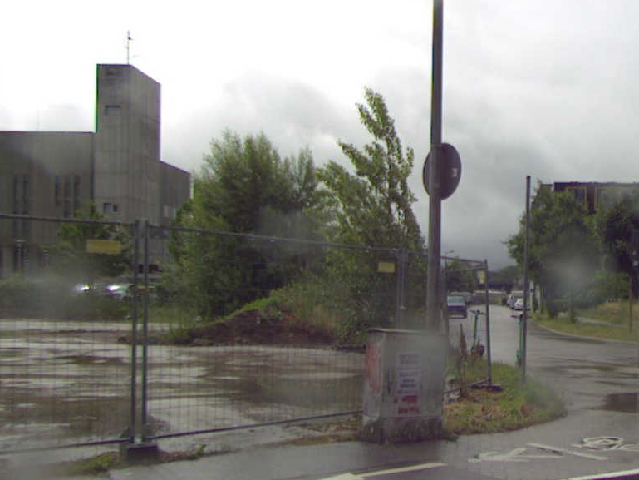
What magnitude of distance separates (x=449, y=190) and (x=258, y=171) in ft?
101

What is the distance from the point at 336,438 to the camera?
8.18 meters

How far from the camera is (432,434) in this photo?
8.13 meters

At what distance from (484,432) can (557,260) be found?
39.2 metres

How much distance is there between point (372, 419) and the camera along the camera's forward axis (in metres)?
8.05

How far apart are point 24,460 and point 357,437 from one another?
116 inches

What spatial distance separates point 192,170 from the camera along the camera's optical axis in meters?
41.4

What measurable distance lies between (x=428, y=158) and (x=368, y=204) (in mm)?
12063

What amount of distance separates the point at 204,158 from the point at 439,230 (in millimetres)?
33067

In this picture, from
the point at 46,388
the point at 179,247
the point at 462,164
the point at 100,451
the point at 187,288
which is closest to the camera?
the point at 100,451

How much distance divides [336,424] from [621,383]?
24.4 feet

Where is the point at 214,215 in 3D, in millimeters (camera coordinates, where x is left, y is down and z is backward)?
(4611, -1017, -39117)

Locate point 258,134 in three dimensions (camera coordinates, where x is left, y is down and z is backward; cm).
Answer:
(259, -457, -3895)

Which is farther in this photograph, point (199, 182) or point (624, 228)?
point (199, 182)

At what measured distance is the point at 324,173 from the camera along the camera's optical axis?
2036 cm

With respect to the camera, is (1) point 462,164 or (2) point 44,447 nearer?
(2) point 44,447

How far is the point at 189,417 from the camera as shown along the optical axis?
32.6ft

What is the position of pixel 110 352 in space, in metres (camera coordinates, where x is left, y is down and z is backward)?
(4.85, 2.58, -20.45)

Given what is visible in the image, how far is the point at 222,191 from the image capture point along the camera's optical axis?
125 ft

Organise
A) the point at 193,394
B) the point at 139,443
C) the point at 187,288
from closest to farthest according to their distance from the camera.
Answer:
the point at 139,443 < the point at 193,394 < the point at 187,288

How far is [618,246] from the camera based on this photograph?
1337 inches

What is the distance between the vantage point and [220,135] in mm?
40963

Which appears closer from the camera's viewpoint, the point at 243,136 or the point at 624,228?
the point at 624,228
